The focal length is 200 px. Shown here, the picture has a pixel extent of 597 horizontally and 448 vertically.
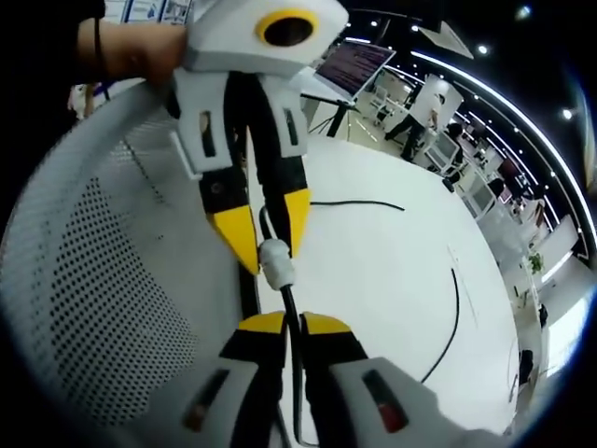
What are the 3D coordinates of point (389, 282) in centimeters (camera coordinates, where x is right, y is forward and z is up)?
(17.1, 33.2, -10.4)

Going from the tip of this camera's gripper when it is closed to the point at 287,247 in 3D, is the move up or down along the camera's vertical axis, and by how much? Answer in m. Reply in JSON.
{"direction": "up", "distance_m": 0.048}

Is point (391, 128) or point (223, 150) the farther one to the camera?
point (391, 128)

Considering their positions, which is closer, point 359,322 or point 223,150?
point 223,150

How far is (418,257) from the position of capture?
1.331 ft

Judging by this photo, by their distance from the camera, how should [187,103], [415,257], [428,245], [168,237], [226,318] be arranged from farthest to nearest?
1. [428,245]
2. [415,257]
3. [168,237]
4. [226,318]
5. [187,103]

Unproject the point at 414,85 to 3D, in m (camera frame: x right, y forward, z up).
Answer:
(3.245, 3.715, 3.948)

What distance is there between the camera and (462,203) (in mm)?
846

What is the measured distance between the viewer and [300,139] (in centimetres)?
11.8

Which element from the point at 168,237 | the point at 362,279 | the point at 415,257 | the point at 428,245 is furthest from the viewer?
the point at 428,245

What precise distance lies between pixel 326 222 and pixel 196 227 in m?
0.231

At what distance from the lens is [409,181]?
2.181 ft

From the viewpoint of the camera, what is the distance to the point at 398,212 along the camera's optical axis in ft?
1.601

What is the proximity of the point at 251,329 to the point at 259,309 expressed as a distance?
16.4cm

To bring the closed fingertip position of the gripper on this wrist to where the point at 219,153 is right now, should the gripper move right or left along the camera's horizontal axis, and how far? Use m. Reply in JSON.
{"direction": "left", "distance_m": 0.044}

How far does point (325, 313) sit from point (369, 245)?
0.176m

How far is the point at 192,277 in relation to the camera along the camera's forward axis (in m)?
0.230

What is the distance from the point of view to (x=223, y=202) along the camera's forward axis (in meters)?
0.099

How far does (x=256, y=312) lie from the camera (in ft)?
0.786

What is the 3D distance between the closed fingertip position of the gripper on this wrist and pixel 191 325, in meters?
0.162

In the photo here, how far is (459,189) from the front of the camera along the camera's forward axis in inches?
141.52

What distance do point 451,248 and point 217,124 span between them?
692 millimetres

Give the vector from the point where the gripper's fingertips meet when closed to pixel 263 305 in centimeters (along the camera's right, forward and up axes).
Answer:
(-5.0, 11.5, -4.1)

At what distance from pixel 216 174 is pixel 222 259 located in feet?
0.643

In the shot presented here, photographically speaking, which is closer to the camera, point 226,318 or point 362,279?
point 226,318

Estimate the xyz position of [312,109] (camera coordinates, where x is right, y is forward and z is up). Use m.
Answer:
(0.185, 2.196, 1.493)

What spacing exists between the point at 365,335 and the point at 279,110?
30.1 centimetres
